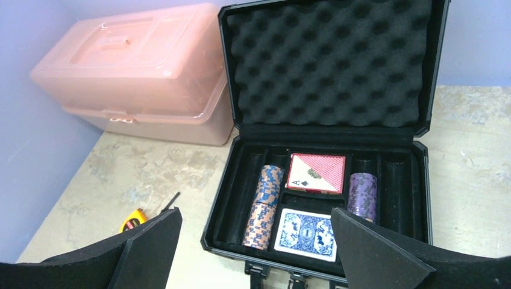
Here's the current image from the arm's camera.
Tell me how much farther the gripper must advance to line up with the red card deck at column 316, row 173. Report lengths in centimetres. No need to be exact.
21
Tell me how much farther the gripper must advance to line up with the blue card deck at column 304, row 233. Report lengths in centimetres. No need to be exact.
12
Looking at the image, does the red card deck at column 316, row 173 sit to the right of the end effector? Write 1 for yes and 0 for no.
1
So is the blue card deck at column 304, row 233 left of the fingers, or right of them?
right
